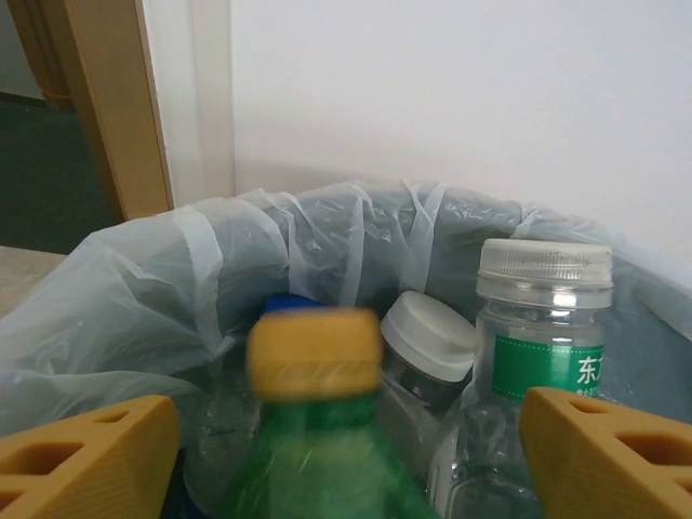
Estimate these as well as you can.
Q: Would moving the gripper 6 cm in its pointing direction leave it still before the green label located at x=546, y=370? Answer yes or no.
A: no
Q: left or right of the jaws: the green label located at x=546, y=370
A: right
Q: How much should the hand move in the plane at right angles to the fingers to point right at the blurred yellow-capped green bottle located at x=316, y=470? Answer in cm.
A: It needs 0.6 cm to the left and 0.7 cm down.
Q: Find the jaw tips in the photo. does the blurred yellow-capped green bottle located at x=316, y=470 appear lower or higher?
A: The blurred yellow-capped green bottle located at x=316, y=470 is lower in the photo.
